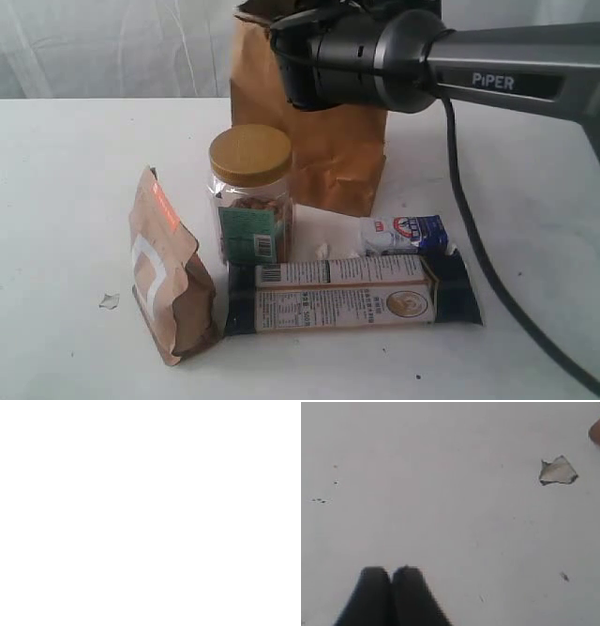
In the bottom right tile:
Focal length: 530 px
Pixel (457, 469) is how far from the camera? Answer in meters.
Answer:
Around 0.331 m.
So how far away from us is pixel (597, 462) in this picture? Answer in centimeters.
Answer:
32.5 cm or so.
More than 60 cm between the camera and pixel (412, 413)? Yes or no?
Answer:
no
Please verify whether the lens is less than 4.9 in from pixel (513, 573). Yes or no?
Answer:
no
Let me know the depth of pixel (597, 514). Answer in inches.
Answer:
Roughly 11.8 in.
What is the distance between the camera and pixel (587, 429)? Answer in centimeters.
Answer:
Roughly 34.3 cm from the viewpoint.
